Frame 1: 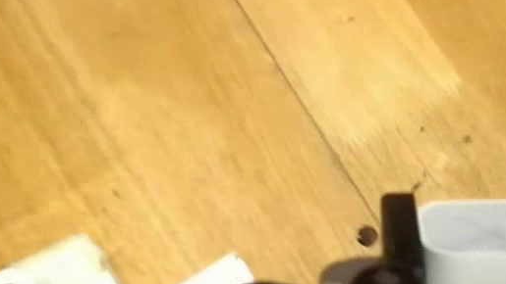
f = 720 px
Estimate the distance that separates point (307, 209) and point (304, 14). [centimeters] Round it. 10
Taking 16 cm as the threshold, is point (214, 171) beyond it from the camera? yes
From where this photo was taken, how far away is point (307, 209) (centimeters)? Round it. 32
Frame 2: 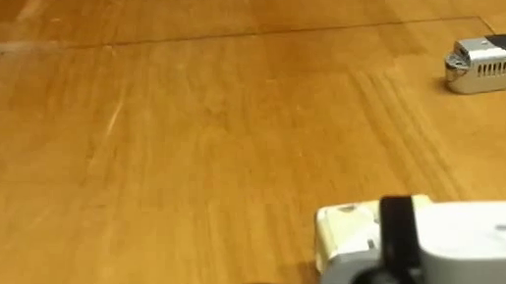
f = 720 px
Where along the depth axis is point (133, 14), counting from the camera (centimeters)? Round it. 54
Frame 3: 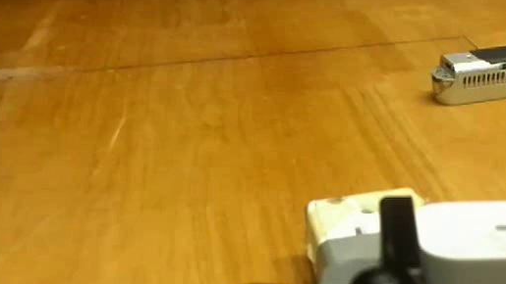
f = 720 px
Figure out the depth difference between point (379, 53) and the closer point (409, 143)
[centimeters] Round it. 13
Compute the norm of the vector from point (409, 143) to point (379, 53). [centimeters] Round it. 15
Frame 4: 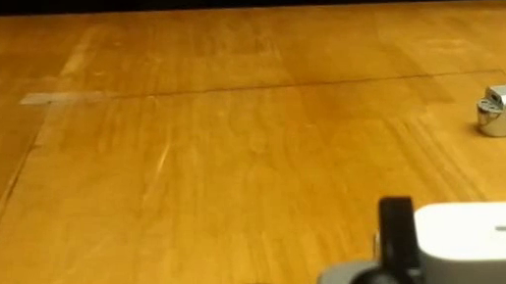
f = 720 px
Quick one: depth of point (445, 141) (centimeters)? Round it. 40
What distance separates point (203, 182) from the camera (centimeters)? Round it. 38
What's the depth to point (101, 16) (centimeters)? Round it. 70
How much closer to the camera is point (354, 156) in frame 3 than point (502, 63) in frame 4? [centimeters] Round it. 16
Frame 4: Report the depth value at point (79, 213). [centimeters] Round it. 35
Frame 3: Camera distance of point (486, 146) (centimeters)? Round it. 36
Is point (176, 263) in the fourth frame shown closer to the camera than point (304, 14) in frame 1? yes
